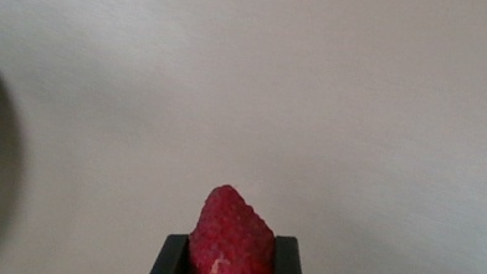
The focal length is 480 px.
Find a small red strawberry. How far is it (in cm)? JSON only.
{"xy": [230, 243], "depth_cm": 14.2}
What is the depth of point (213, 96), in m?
0.30
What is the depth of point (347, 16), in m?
0.30
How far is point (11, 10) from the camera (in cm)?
29.9
